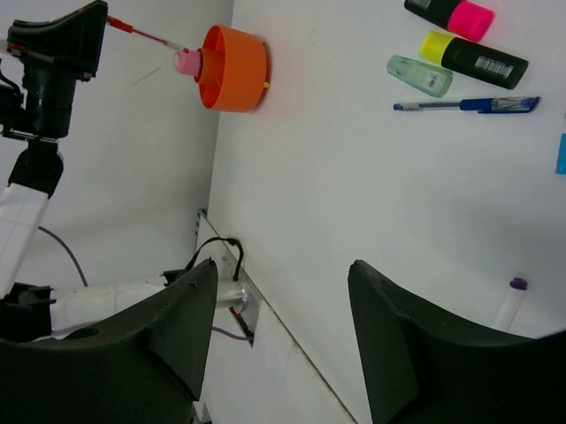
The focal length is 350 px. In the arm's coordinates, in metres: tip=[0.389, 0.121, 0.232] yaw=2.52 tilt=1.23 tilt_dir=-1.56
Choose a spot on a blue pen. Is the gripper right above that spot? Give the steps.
Blue pen: pixel (506, 105)
Going straight down, the gripper lands at: (543, 243)
Error right in the picture ≈ -0.024 m
Error up in the picture ≈ 0.117 m
Picture right, in the arm's axes = (cos(yaw), sin(yaw)) = (cos(2.52), sin(2.52)) = (-0.813, 0.582)
Picture up, in the arm's axes = (-sin(yaw), cos(yaw)) = (-0.582, -0.813)
Move = error right · picture right + error up · picture up = -0.024 · (-0.813, 0.582) + 0.117 · (-0.582, -0.813) = (-0.049, -0.109) m
Target = tip + move = (0.389, 0.121) + (-0.049, -0.109) = (0.340, 0.012) m
Distance to move = √((-0.049)² + (-0.109)²) = 0.120 m
Lined up (within 0.02 m)? 0.120 ≥ 0.02, so no
